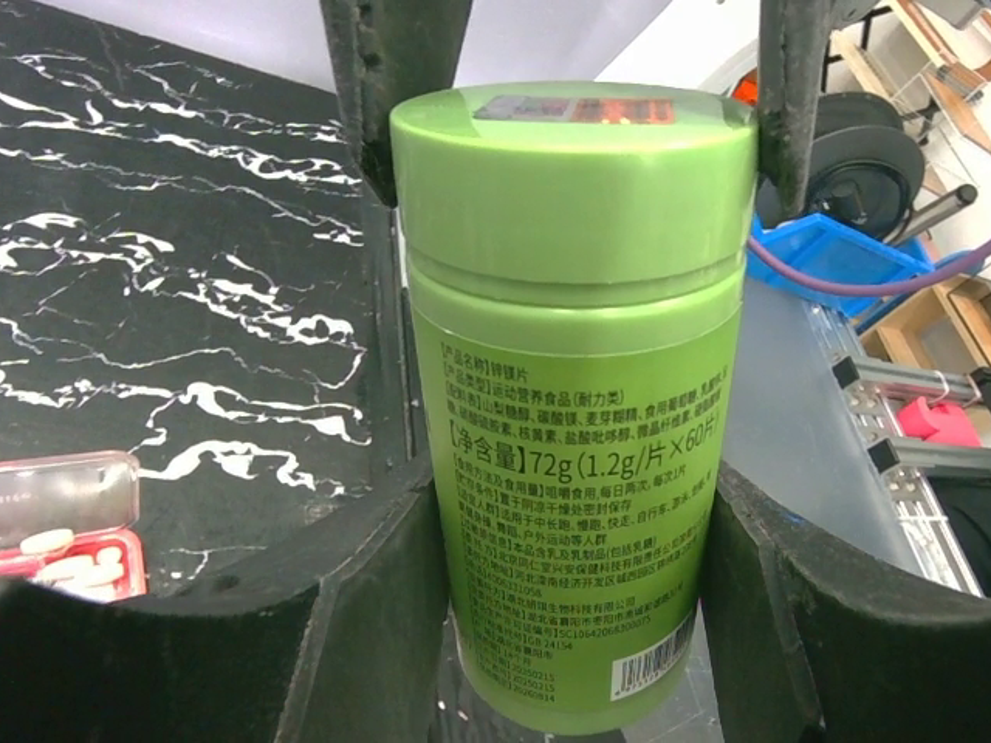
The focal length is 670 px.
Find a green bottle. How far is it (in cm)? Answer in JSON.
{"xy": [567, 356], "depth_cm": 8.3}
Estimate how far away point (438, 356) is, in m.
0.091
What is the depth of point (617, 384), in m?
0.086
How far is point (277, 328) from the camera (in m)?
0.454
